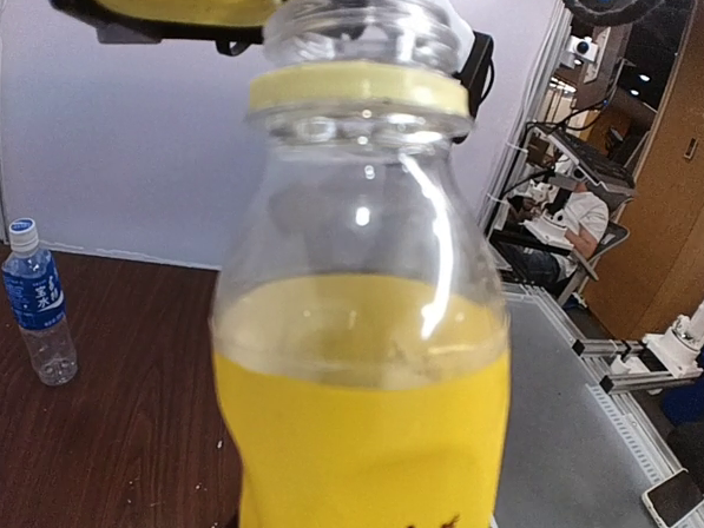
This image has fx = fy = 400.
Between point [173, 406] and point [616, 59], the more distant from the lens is point [616, 59].
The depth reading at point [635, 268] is 89.7 inches.
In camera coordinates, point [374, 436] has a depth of 1.8 inches.
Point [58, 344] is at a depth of 14.4 inches.
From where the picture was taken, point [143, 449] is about 14.2 inches away.
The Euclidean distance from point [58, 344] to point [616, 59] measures 35.6 inches.
